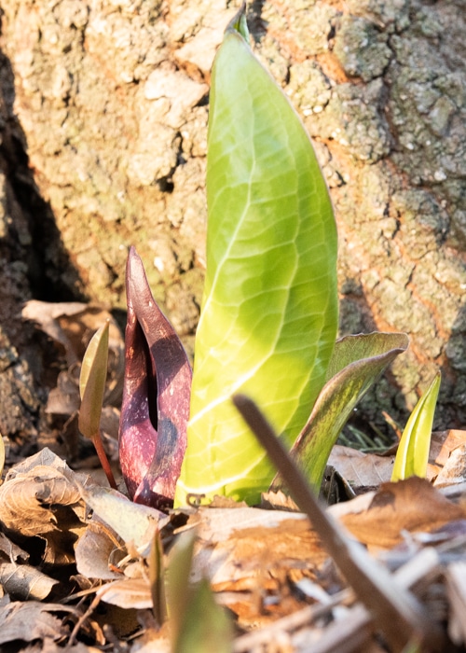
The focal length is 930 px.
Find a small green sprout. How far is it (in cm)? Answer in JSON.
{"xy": [95, 395], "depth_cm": 42.1}
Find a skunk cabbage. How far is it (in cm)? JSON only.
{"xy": [257, 276], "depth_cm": 35.9}
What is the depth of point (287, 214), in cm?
35.3
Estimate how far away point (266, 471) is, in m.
0.386
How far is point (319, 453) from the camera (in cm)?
38.5
